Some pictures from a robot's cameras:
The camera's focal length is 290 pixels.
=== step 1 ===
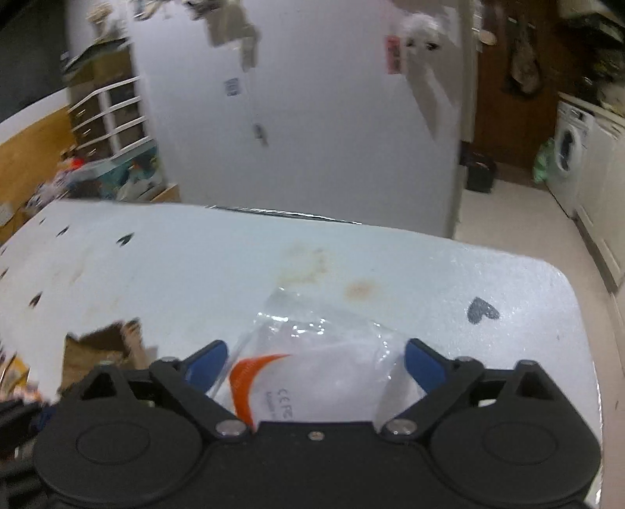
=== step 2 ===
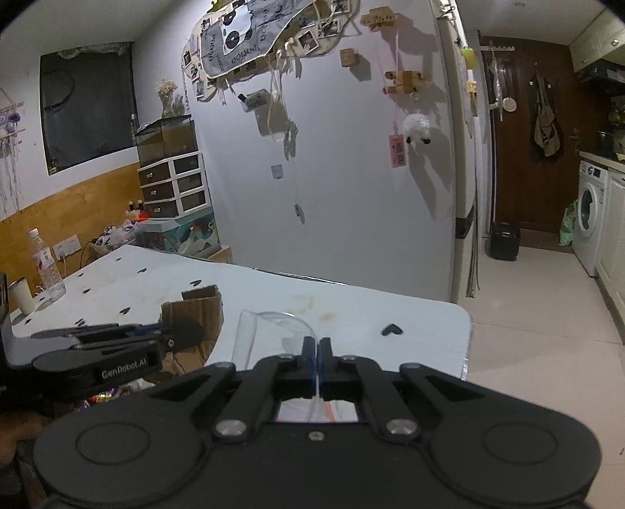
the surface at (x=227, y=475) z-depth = 4 centimetres.
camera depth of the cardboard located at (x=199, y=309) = 23 centimetres.
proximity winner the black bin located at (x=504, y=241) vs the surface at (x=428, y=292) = The surface at (x=428, y=292).
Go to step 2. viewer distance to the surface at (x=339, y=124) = 89 centimetres.
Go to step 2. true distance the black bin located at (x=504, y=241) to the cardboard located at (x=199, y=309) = 235 centimetres.
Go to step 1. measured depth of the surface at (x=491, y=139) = 219 centimetres.
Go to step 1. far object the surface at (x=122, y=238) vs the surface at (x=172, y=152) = The surface at (x=172, y=152).
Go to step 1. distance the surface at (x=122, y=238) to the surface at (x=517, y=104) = 296 centimetres.
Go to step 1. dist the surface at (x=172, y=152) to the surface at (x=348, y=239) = 108 centimetres.
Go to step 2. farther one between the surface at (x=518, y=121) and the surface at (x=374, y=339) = The surface at (x=518, y=121).
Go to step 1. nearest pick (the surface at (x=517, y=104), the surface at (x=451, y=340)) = The surface at (x=451, y=340).
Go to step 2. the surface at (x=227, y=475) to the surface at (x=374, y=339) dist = 34 centimetres.
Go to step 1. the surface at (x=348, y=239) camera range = 28 centimetres.
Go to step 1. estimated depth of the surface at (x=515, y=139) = 208 centimetres.
